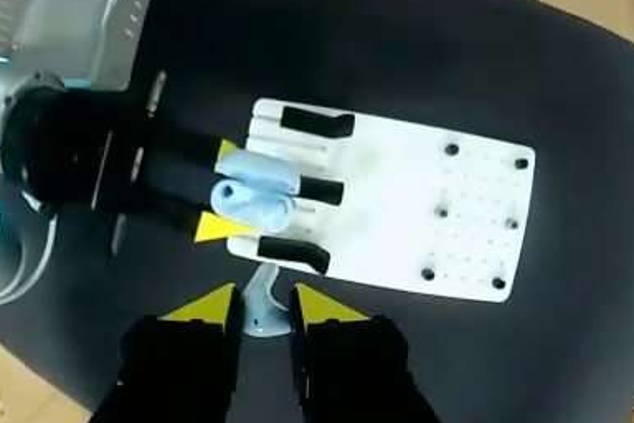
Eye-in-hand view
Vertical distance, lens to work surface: 33.7 centimetres
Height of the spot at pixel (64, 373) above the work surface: 0.0 centimetres
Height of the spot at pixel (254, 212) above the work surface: 14.2 centimetres
